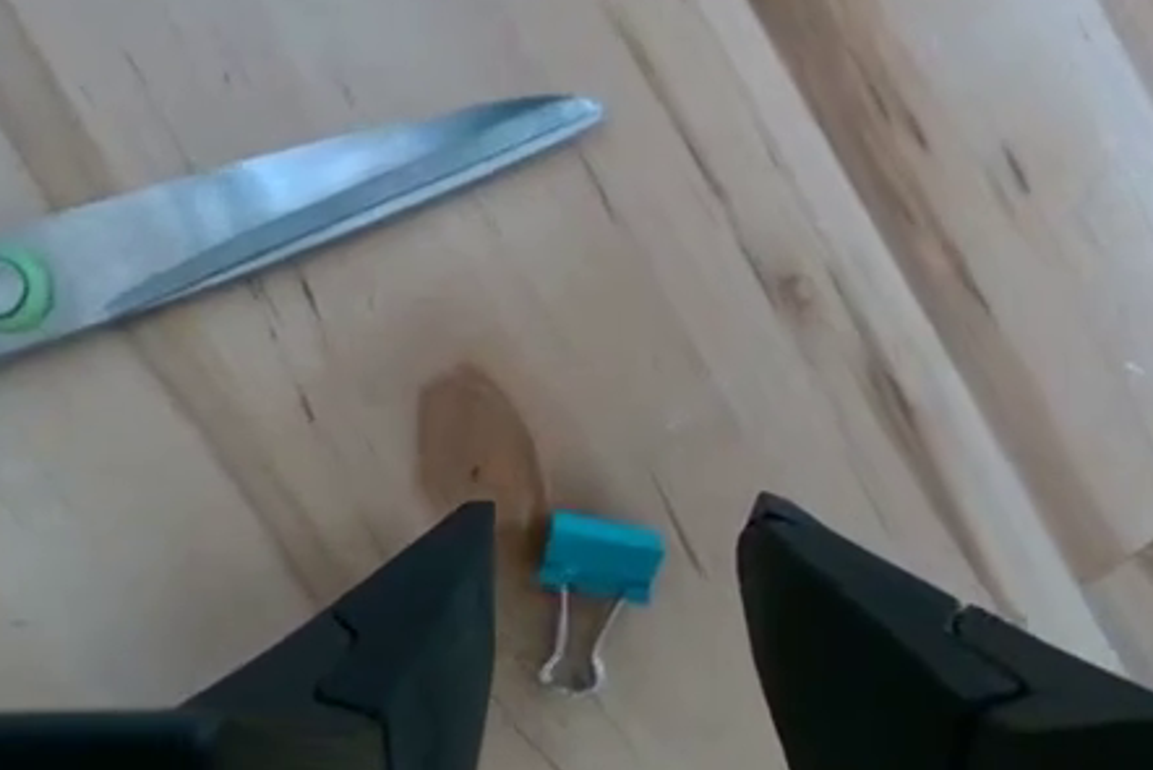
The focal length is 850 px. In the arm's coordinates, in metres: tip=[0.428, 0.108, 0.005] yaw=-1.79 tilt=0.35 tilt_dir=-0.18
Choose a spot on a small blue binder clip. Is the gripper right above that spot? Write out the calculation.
Small blue binder clip: at (598, 559)
Going straight down, the gripper lands at: (630, 528)
Gap right in the image ≈ -0.005 m
Gap up in the image ≈ -0.005 m
Image right, in the arm's axes = (cos(yaw), sin(yaw)) = (cos(-1.79), sin(-1.79)) = (-0.217, -0.976)
Image up, in the arm's axes = (-sin(yaw), cos(yaw)) = (0.976, -0.217)
Move = gap right * image right + gap up * image up = -0.005 * (-0.217, -0.976) + (-0.005) * (0.976, -0.217) = (-0.004, 0.006) m
Goal = tip + move = (0.428, 0.108) + (-0.004, 0.006) = (0.424, 0.114) m
Distance to move = sqrt((-0.004)^2 + 0.006^2) = 0.007 m
Lined up (within 0.02 m)? 0.007 < 0.02, so yes
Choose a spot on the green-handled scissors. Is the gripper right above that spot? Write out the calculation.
Green-handled scissors: at (40, 311)
Going straight down, the gripper lands at: (630, 528)
Gap right in the image ≈ -0.077 m
Gap up in the image ≈ 0.028 m
Image right, in the arm's axes = (cos(yaw), sin(yaw)) = (cos(-1.79), sin(-1.79)) = (-0.217, -0.976)
Image up, in the arm's axes = (-sin(yaw), cos(yaw)) = (0.976, -0.217)
Move = gap right * image right + gap up * image up = -0.077 * (-0.217, -0.976) + 0.028 * (0.976, -0.217) = (0.044, 0.069) m
Goal = tip + move = (0.428, 0.108) + (0.044, 0.069) = (0.472, 0.177) m
Distance to move = sqrt(0.044^2 + 0.069^2) = 0.082 m
Lined up (within 0.02 m)? 0.082 >= 0.02, so no
